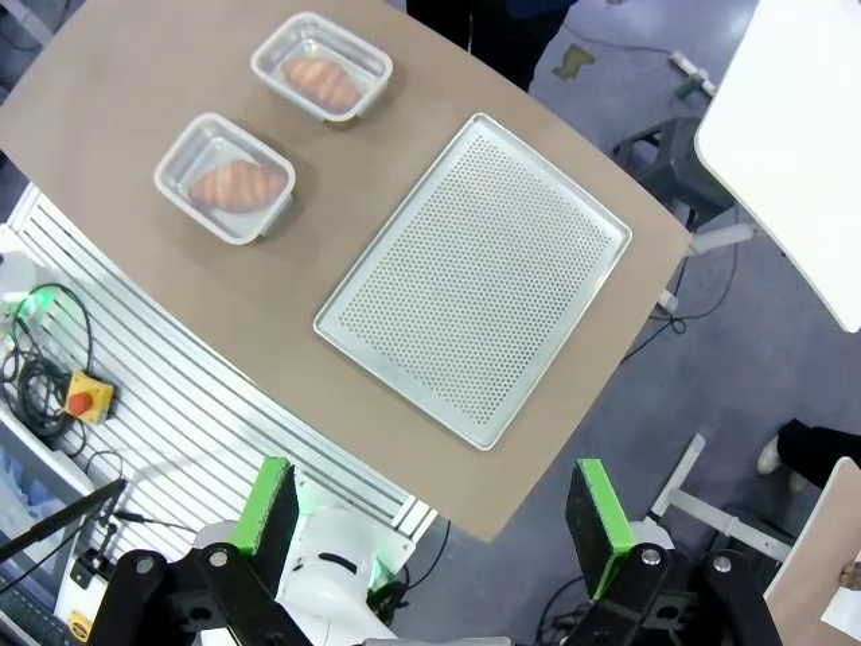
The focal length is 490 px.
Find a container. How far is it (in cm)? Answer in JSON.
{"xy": [210, 141], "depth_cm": 63.7}
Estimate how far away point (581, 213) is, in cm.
71.0
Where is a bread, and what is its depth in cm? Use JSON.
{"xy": [240, 187], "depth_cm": 61.4}
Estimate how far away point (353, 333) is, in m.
0.668
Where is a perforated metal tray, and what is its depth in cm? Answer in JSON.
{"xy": [462, 302], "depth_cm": 68.6}
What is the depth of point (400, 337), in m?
0.675
